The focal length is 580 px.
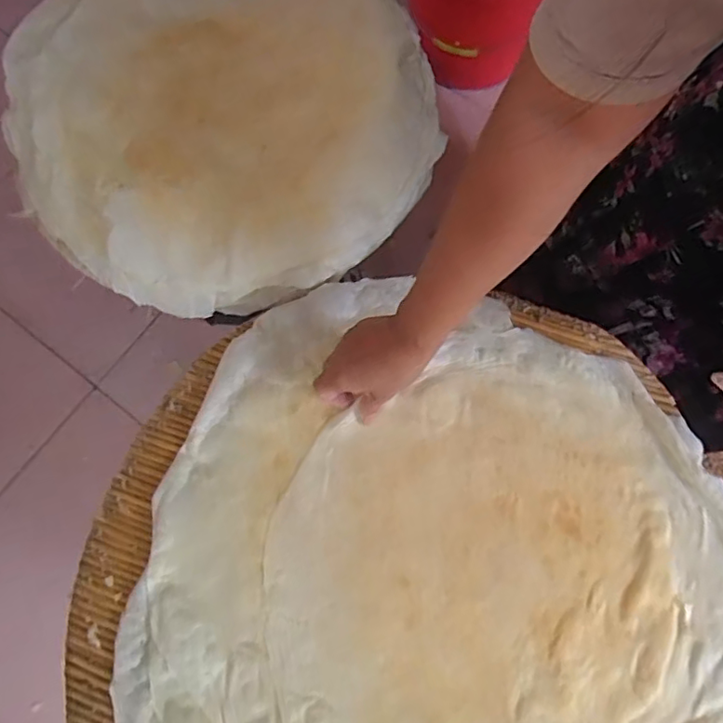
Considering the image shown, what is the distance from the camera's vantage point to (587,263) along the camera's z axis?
70.2cm

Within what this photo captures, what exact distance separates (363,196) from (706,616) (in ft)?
1.757

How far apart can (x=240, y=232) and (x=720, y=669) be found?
2.040ft

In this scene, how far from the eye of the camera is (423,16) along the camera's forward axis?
1.022 m

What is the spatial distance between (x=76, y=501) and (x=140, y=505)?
618mm

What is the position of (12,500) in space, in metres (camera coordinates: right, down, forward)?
(-0.630, 0.241, 1.088)

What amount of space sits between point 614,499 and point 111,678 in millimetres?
501

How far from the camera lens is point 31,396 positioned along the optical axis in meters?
1.126

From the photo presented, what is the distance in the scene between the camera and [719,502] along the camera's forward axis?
0.573 metres

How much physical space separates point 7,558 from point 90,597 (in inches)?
24.23

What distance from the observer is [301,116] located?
0.667 meters

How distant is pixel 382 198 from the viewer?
0.651m

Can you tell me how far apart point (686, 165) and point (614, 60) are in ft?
1.057

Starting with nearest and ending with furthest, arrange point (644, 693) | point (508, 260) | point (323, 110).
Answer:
1. point (508, 260)
2. point (644, 693)
3. point (323, 110)

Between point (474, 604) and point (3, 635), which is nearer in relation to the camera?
point (474, 604)

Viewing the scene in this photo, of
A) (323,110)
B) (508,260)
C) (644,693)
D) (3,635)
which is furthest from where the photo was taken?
(3,635)

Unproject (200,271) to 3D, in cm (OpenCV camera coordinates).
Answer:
(-17.3, -10.2, 62.0)

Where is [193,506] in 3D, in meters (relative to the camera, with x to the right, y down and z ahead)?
(-0.166, 0.138, 0.595)

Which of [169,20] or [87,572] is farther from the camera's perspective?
[169,20]

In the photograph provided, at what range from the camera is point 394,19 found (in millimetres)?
694

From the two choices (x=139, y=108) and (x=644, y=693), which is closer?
(x=644, y=693)

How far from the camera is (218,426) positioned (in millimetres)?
616

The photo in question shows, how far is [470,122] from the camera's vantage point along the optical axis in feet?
4.291
